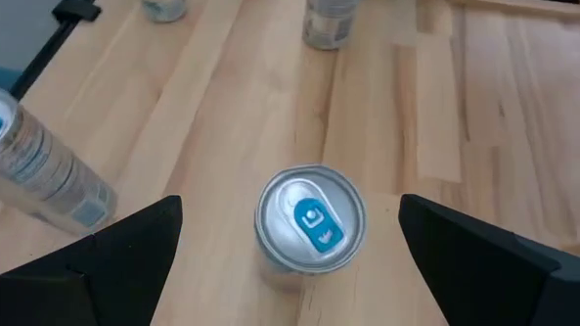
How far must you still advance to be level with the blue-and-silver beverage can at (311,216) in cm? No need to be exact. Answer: Something like 3 centimeters.
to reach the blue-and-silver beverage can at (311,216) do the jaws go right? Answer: Yes.
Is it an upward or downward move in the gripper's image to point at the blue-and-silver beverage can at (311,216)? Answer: That's a move down.
